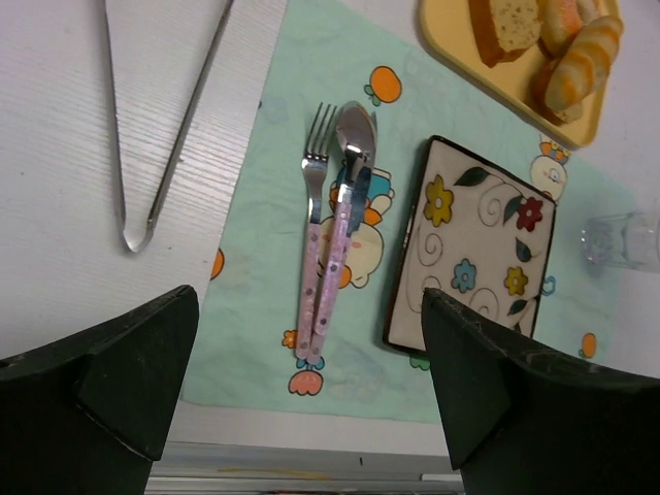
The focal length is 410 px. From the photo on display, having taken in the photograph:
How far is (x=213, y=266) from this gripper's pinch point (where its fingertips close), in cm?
18.2

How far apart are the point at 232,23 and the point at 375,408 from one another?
360 mm

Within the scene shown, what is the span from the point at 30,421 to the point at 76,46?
0.285 metres

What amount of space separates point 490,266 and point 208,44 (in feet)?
1.148

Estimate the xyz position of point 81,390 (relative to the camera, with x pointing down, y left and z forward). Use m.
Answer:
(0.028, 0.048, 0.080)

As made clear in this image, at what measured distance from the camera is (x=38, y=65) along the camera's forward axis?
0.258 m

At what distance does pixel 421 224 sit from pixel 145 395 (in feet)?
1.055

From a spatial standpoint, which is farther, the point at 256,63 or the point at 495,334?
the point at 256,63

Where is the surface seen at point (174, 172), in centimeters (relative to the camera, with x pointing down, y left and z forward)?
(-5.8, 10.9, 29.8)

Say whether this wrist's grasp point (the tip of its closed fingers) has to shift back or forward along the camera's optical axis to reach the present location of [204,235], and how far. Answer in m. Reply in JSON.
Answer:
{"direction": "forward", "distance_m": 0.160}

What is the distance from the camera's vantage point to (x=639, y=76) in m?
0.589

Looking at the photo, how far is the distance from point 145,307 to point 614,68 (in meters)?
0.692

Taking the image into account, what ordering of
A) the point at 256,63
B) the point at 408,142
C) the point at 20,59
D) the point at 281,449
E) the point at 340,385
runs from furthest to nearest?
the point at 408,142 > the point at 340,385 > the point at 281,449 > the point at 256,63 > the point at 20,59

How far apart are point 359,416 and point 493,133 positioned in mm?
334

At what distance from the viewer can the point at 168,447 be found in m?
0.304

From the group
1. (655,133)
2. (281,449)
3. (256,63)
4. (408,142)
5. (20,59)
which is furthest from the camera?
(655,133)

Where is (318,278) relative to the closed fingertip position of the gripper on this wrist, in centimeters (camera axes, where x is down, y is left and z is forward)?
(0.7, -0.2, 20.0)

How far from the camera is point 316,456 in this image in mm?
361

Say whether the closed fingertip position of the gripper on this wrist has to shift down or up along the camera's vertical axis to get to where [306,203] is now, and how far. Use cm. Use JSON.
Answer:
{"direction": "up", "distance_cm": 5.8}

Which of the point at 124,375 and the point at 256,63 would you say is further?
the point at 256,63

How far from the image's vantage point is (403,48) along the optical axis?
1.278 feet

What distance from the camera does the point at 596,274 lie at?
551 millimetres

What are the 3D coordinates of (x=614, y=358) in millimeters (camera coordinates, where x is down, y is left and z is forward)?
(153, -418, 573)

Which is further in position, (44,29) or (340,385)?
(340,385)

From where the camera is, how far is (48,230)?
0.866 feet

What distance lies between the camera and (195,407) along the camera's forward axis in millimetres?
312

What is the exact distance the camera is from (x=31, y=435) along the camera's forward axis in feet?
0.219
